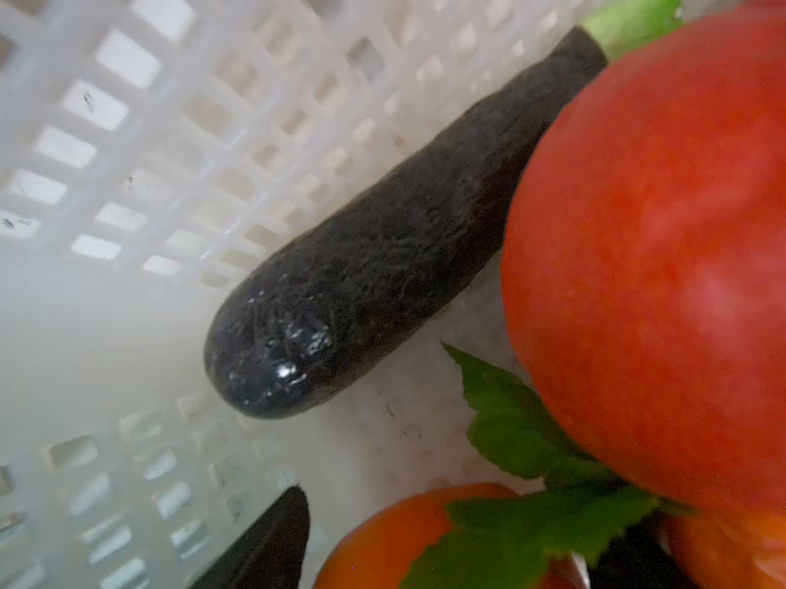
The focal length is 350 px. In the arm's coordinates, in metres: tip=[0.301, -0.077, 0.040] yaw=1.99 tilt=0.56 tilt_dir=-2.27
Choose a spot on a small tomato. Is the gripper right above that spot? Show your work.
Small tomato: pixel (365, 561)
Spot straight below the gripper: (441, 506)
Offset right in the picture ≈ -0.009 m
Offset up in the picture ≈ 0.001 m
Picture right, in the arm's axes = (cos(yaw), sin(yaw)) = (cos(1.99), sin(1.99)) = (-0.407, 0.913)
Picture up, in the arm's axes = (-sin(yaw), cos(yaw)) = (-0.913, -0.407)
Move = offset right × picture right + offset up × picture up = -0.009 × (-0.407, 0.913) + 0.001 × (-0.913, -0.407) = (0.003, -0.009) m
New position = tip + move = (0.301, -0.077) + (0.003, -0.009) = (0.304, -0.086) m
Length of the move = √(0.003² + (-0.009)²) = 0.009 m
Lined up (within 0.02 m)? 0.009 < 0.02, so yes
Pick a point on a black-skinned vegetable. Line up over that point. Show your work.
Black-skinned vegetable: pixel (365, 271)
Spot straight below the gripper: (441, 506)
Offset right in the picture ≈ -0.015 m
Offset up in the picture ≈ 0.058 m
Picture right, in the arm's axes = (cos(yaw), sin(yaw)) = (cos(1.99), sin(1.99)) = (-0.407, 0.913)
Picture up, in the arm's axes = (-sin(yaw), cos(yaw)) = (-0.913, -0.407)
Move = offset right × picture right + offset up × picture up = -0.015 × (-0.407, 0.913) + 0.058 × (-0.913, -0.407) = (-0.047, -0.037) m
New position = tip + move = (0.301, -0.077) + (-0.047, -0.037) = (0.254, -0.114) m
Length of the move = √((-0.047)² + (-0.037)²) = 0.060 m
Lined up already (within 0.02 m)? 0.060 ≥ 0.02, so no
